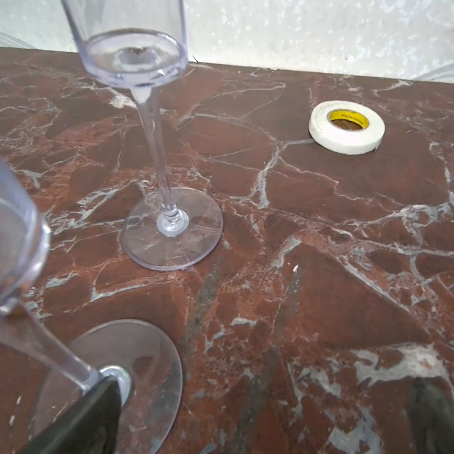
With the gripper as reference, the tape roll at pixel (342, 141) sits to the right.
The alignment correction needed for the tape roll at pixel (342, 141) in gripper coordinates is 80 millimetres to the right and 35 millimetres up.
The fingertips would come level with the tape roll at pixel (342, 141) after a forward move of 209 millimetres.
